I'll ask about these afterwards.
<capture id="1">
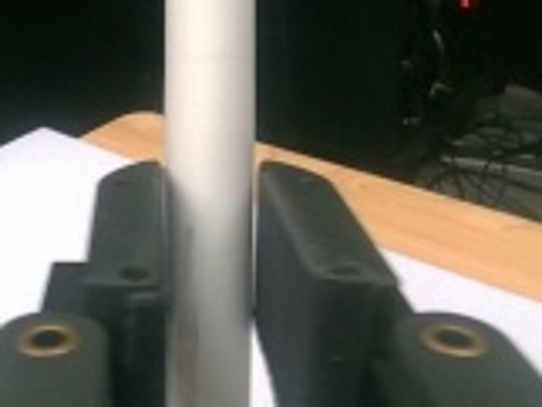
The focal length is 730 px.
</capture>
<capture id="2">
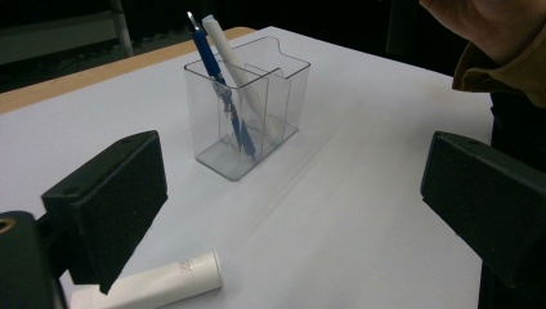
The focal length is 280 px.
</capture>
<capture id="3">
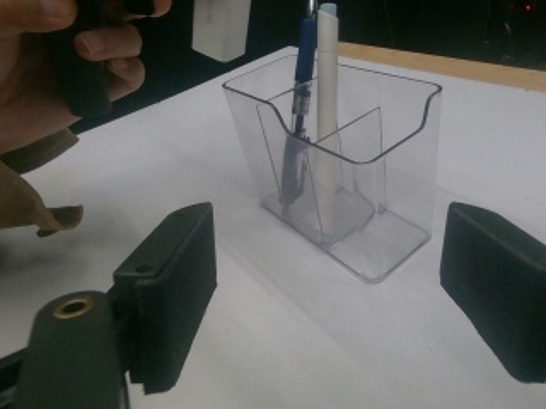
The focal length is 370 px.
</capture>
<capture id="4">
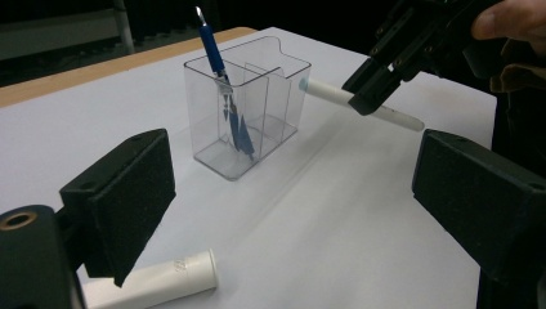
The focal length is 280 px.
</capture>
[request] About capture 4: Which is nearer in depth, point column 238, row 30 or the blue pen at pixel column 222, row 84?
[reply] Weighing point column 238, row 30 against the blue pen at pixel column 222, row 84 for camera distance, the nearer is the blue pen at pixel column 222, row 84.
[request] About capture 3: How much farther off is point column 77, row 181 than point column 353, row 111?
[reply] Point column 77, row 181 sits deeper in the scene than point column 353, row 111, by 16.5 cm.
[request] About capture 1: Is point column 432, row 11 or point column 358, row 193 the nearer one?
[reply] Weighing point column 432, row 11 against point column 358, row 193 for camera distance, the nearer is point column 358, row 193.
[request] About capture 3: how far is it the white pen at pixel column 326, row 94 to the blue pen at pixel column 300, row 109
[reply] As the crow flies, the white pen at pixel column 326, row 94 to the blue pen at pixel column 300, row 109 is 2.2 cm.
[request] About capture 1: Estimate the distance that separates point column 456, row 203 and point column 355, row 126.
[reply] The straight-line distance between point column 456, row 203 and point column 355, row 126 is 117.7 cm.
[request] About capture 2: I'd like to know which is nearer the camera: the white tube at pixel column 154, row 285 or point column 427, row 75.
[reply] Between point column 427, row 75 and the white tube at pixel column 154, row 285, the nearer to the camera turns out to be the white tube at pixel column 154, row 285.
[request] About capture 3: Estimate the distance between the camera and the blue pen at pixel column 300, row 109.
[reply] Along the camera's viewing axis, the blue pen at pixel column 300, row 109 is 24.3 cm out.
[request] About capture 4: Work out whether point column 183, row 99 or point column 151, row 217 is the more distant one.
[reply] Between point column 183, row 99 and point column 151, row 217, the more distant from the lens is point column 183, row 99.
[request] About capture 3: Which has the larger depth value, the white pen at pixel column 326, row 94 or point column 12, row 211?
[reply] Given the white pen at pixel column 326, row 94 and point column 12, row 211, the farther one from the lens is point column 12, row 211.
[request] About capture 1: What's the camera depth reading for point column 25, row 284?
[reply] The scene depth at point column 25, row 284 is 38.0 cm.
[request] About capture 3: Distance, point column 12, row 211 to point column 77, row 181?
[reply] The vector from point column 12, row 211 to point column 77, row 181 has a length of 14.0 cm.
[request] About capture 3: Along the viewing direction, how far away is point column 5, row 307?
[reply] The range from the camera to point column 5, row 307 is 27.1 cm.
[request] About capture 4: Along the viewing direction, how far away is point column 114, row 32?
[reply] From where the picture was taken, point column 114, row 32 is about 161.4 cm away.
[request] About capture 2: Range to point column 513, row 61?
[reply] The range from the camera to point column 513, row 61 is 25.1 cm.
